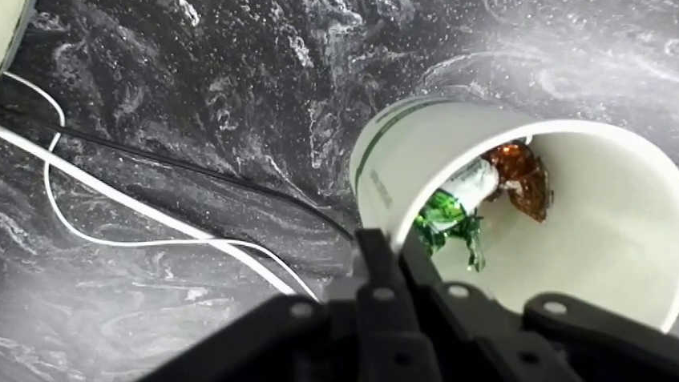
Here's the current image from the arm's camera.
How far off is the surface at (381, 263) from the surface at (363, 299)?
approx. 0.9 inches
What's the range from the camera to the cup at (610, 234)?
approx. 7.7 inches
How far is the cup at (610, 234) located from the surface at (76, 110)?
approx. 16.4 inches
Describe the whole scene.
A white paper cup lies on its side on a dark grey, marbled surface, with shiny green, white and brown-orange wrapped items inside it. White and black cords run across the left side, and a pale curved object shows at the top-left corner. A black gripper reaches in from the bottom, next to the cup's rim.
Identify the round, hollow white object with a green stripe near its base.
It is a paper cup lying on its side.
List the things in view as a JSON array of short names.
["white paper cup", "shiny green and white wrapped item", "shiny brown-orange wrapped item", "thick white cord", "thin white cord", "black cord", "black gripper", "dark marbled surface", "pale curved object at the top-left corner"]
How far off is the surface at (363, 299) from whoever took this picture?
approx. 5.0 inches
